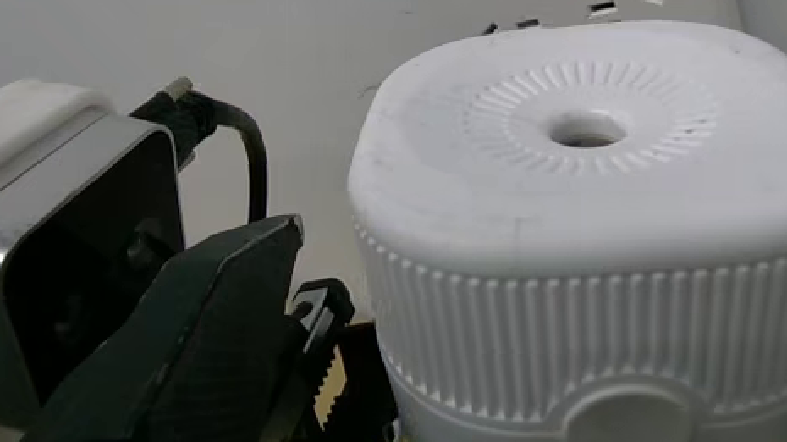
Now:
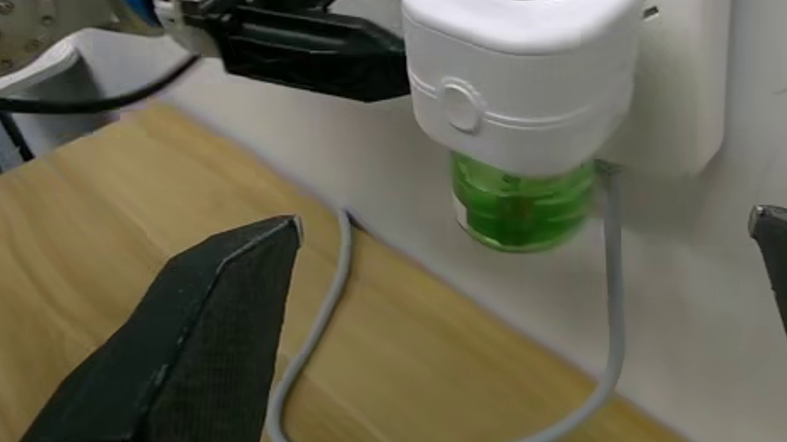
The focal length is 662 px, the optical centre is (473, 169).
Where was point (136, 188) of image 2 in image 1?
hidden
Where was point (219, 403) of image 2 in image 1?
on the gripper
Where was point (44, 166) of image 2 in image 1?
hidden
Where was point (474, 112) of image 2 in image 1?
moved
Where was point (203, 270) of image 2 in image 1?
on the gripper
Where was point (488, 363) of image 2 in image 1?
out of view
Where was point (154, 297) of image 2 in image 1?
on the gripper
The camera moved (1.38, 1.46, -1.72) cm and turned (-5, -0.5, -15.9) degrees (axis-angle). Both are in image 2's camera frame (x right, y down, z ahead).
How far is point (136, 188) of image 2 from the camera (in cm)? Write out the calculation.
Same point in image 1: hidden, so can't triangulate
Depth ≈ 55.1 cm
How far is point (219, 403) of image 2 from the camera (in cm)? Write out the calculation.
Same point in image 1: it moves with the camera, so can't triangulate
Depth ≈ 7.2 cm
